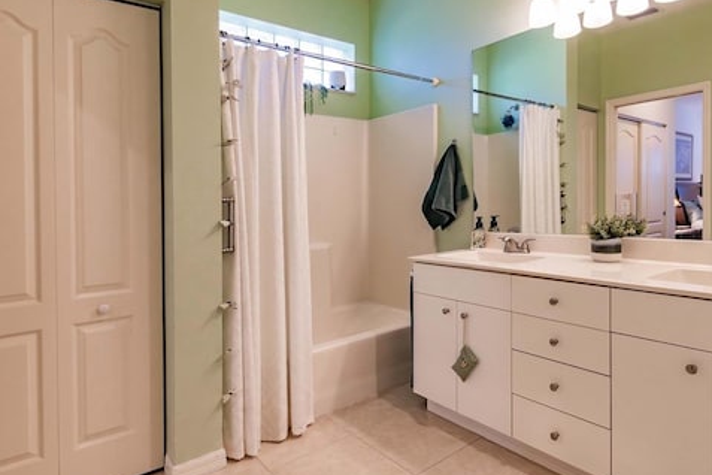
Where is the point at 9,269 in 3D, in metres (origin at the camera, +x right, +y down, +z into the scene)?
(-1.26, 0.12, 1.79)

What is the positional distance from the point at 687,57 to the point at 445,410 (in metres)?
2.01

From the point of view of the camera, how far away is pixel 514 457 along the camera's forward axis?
2117mm

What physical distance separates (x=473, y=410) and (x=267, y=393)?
1003mm

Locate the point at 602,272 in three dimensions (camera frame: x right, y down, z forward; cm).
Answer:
(99, 14, 184)

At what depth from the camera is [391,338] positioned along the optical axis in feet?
9.48

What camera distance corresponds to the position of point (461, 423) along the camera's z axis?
2.40 metres

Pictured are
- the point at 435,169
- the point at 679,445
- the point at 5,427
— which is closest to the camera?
the point at 679,445

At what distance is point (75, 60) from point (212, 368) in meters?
1.35

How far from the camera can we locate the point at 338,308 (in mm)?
3695

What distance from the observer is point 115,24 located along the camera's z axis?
195 centimetres

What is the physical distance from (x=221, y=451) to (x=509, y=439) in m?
1.32

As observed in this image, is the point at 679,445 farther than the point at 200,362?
No

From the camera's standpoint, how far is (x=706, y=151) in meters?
1.88

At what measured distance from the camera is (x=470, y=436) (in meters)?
2.31

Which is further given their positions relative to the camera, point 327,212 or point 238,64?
point 327,212

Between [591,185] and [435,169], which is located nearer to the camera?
[591,185]

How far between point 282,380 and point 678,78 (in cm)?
226

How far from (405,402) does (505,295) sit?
104cm

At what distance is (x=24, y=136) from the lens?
180 cm

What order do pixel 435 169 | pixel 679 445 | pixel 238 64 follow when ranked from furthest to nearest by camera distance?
pixel 435 169 > pixel 238 64 > pixel 679 445

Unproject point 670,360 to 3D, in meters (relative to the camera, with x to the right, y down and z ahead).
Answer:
(1.06, 0.41, 1.52)

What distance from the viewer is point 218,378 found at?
211 cm
